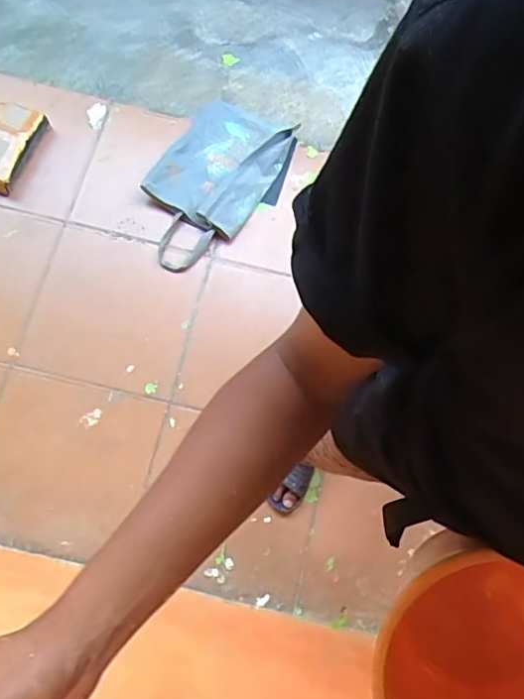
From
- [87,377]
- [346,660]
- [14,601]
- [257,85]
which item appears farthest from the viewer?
[257,85]

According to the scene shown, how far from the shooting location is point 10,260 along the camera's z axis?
4.979 ft

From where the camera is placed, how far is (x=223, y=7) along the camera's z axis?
2.045 m

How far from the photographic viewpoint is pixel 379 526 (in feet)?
4.437

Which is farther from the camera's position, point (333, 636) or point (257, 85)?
point (257, 85)

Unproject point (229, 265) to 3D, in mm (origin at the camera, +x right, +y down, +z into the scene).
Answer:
(-86, -228, 1517)

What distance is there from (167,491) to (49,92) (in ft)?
5.217

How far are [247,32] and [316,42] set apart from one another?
0.259 m

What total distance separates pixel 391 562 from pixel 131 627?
1.113 meters

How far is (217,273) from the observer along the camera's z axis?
150.5 cm

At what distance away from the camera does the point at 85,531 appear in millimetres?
1301

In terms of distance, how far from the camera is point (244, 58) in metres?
1.909

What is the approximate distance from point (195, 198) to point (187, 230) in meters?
0.091

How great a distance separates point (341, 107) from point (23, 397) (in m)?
1.310

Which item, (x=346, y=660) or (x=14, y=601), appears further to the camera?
(x=346, y=660)

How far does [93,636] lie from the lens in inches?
13.36

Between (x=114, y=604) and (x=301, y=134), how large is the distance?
60.93 inches

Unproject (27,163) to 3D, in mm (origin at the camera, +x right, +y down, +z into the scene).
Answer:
(-678, -541, 1635)

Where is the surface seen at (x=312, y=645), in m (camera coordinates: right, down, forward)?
(0.097, 0.570, 1.104)

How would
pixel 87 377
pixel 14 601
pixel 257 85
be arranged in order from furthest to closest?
pixel 257 85
pixel 87 377
pixel 14 601

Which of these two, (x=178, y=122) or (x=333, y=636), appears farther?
(x=178, y=122)

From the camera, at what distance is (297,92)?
1.823 m

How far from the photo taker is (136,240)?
4.977 feet
